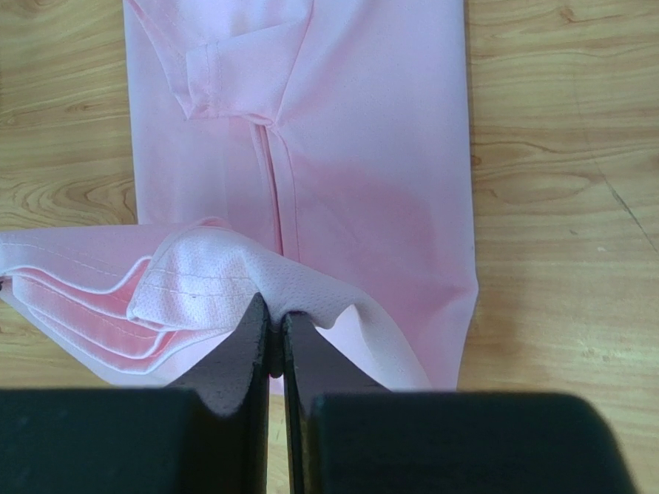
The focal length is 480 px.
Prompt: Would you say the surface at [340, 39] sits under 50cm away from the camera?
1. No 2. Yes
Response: 2. Yes

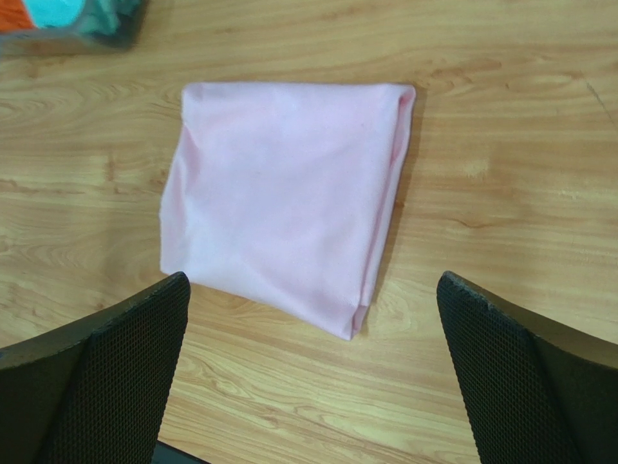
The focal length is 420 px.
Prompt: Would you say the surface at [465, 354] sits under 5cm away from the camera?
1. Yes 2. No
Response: 2. No

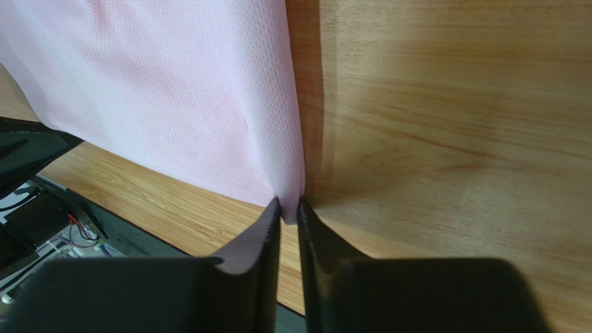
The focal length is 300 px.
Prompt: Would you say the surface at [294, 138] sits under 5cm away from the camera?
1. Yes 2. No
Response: 2. No

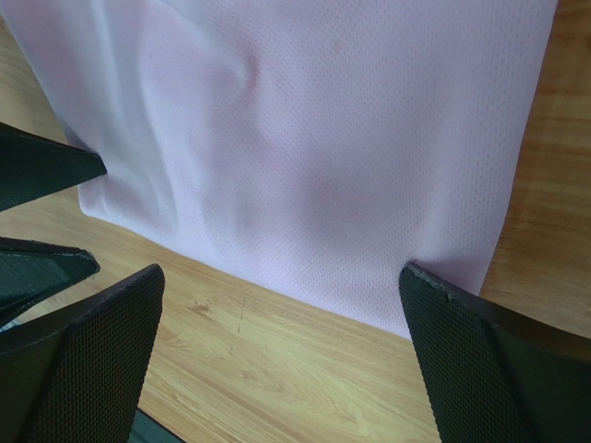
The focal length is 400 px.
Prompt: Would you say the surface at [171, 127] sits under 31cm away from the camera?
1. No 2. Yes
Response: 2. Yes

